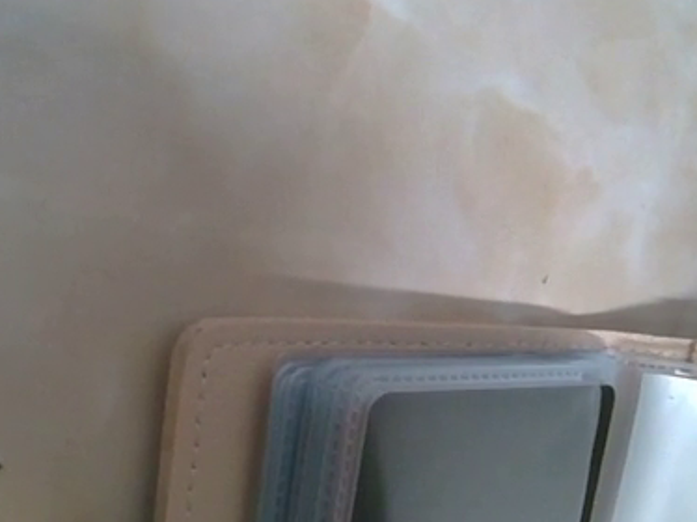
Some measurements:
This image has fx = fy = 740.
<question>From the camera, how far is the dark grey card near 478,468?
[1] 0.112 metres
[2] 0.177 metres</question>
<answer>1</answer>
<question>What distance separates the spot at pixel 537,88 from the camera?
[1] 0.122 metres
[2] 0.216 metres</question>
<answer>1</answer>
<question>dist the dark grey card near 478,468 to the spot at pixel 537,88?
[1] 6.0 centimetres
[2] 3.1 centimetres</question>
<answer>1</answer>
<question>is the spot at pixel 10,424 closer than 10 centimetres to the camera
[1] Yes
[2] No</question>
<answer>1</answer>
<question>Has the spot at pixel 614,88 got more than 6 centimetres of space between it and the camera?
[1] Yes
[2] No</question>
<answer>1</answer>
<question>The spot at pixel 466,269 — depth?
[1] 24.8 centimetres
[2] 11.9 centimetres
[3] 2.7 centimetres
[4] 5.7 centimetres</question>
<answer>2</answer>
